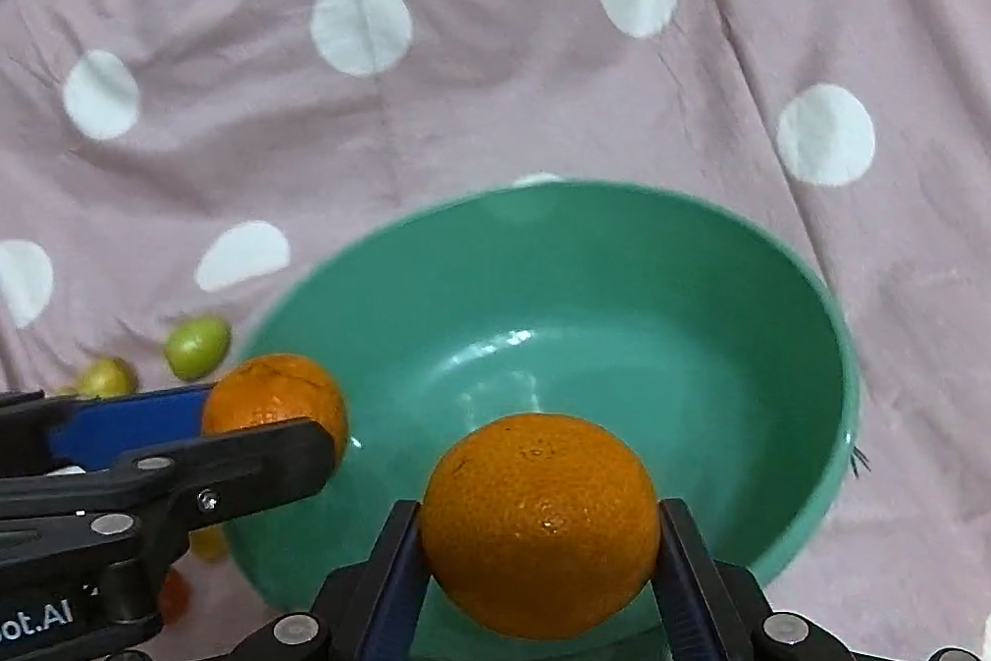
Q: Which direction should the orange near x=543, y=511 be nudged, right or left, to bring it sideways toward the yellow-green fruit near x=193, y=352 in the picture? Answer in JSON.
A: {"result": "left"}
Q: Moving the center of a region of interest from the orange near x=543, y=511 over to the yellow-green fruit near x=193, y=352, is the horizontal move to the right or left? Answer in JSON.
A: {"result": "left"}
